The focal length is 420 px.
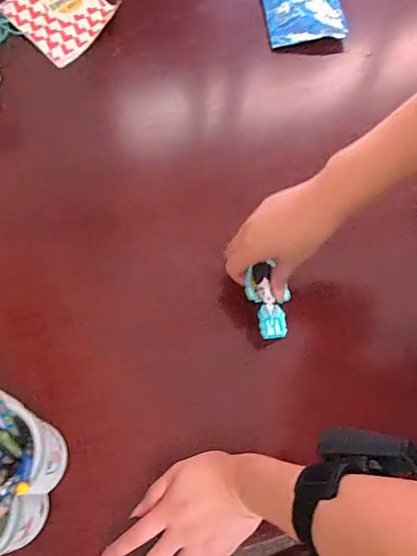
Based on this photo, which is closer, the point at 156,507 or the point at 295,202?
the point at 156,507

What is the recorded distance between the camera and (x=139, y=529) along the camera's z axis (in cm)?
35.4

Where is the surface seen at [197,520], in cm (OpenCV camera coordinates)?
(-1.0, 22.4, 35.4)

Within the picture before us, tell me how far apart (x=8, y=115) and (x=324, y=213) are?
48.5cm

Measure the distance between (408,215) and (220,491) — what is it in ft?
1.434

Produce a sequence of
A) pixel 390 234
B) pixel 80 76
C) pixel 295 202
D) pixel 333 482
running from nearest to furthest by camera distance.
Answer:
pixel 333 482
pixel 295 202
pixel 390 234
pixel 80 76

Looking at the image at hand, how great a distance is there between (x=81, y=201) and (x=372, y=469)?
1.980 feet

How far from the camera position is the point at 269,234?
1.404ft

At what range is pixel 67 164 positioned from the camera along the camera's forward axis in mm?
704

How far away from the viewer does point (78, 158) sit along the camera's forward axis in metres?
0.711

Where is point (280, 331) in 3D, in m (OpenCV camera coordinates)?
(0.079, 0.062, 0.467)

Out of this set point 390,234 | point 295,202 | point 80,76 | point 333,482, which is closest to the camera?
point 333,482

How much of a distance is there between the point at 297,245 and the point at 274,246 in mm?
22

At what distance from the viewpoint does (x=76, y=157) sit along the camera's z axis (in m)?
0.708

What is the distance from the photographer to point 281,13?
71.4 cm

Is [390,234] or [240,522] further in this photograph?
[390,234]

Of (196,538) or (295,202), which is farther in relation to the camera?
(295,202)

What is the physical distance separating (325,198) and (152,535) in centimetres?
34.5

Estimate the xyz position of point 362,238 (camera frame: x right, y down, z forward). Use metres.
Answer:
(0.209, -0.047, 0.607)

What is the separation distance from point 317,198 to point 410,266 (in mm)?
244

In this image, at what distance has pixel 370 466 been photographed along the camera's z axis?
29.3 centimetres

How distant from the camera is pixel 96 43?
2.209 feet

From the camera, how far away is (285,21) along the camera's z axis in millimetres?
706
